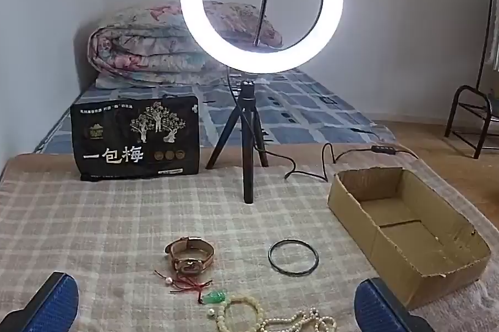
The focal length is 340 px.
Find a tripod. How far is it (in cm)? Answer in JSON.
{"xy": [247, 143], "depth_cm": 57.6}
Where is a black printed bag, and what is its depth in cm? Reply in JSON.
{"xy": [134, 140], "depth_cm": 60.0}
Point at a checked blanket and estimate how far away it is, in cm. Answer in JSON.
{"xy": [101, 220], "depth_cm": 51.0}
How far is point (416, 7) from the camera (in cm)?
159.9
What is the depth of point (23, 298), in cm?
35.5
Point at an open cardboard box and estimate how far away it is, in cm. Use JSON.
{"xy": [404, 231], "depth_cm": 49.4}
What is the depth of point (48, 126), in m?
0.885
